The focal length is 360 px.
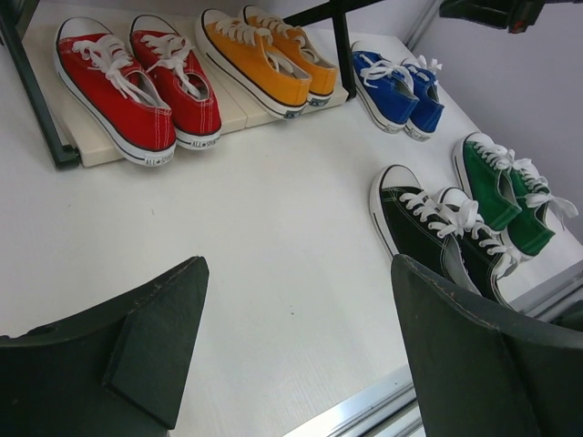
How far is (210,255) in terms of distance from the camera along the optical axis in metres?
0.410

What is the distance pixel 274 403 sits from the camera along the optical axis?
34.5cm

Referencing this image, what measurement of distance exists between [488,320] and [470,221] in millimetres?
472

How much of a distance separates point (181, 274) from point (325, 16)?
26.10 inches

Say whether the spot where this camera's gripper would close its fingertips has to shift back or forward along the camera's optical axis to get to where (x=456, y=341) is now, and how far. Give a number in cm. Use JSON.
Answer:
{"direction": "back", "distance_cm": 6.3}

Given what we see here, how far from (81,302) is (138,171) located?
172mm

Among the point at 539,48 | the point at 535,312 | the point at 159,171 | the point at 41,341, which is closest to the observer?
the point at 41,341

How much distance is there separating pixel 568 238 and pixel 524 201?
21.0 centimetres

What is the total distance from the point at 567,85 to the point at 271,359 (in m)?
0.784

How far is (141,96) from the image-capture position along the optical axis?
397mm

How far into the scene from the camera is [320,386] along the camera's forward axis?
1.212 ft

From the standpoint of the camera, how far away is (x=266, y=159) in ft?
1.727

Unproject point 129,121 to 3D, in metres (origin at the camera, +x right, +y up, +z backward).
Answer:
(-0.181, 0.107, -0.386)

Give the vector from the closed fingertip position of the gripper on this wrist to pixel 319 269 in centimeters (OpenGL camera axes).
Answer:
(2.8, -4.4, -30.2)

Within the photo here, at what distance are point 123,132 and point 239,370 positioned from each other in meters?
0.283

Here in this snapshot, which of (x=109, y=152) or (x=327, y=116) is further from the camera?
(x=327, y=116)

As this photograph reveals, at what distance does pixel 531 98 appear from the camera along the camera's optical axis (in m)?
0.764

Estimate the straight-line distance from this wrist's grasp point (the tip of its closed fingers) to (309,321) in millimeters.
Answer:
275

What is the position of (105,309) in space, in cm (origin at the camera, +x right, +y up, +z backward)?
(-4.9, -2.3, -9.0)

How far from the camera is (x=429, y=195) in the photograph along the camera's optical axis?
617 mm

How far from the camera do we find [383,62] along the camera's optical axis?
2.295ft

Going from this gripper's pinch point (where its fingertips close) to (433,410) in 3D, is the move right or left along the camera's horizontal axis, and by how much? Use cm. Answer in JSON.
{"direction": "right", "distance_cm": 3.9}

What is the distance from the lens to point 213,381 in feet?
1.108

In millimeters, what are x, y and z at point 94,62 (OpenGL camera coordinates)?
(-238, 185, -415)

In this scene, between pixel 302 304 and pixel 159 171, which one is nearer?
pixel 302 304

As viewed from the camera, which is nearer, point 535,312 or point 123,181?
point 123,181

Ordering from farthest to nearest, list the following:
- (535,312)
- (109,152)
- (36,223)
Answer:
(535,312), (109,152), (36,223)
